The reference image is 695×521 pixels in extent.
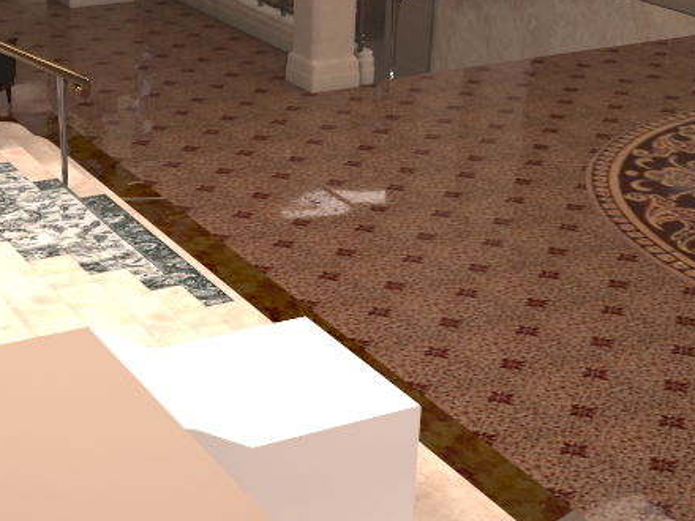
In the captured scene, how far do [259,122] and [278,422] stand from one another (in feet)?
20.0

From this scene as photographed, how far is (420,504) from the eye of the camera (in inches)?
217

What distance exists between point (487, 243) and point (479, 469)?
2633mm

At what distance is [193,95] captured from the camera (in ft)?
36.8

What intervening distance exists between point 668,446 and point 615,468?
35 cm

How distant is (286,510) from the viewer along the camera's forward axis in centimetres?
475

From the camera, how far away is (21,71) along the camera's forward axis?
1174 centimetres

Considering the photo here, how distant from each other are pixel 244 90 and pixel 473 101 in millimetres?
1831

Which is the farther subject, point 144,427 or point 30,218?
point 30,218

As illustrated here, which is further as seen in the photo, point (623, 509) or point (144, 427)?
point (623, 509)

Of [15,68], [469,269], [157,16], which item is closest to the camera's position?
[469,269]

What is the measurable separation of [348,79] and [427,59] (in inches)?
264

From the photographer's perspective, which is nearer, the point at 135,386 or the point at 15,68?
the point at 135,386

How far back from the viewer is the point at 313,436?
469cm

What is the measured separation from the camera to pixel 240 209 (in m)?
8.90

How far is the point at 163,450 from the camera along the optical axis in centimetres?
423

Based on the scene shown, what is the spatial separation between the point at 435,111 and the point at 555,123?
919mm

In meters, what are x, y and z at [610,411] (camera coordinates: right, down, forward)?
(1.22, 0.71, 6.61)

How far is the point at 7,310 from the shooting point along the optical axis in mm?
5444

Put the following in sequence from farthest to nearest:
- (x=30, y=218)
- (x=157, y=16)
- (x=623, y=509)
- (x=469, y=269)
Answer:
(x=157, y=16), (x=469, y=269), (x=30, y=218), (x=623, y=509)

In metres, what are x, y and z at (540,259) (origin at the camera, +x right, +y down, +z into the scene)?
(1.12, 0.00, 8.29)

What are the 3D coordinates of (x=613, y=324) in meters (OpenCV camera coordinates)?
(1.40, 0.35, 7.50)

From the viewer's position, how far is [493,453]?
20.3ft
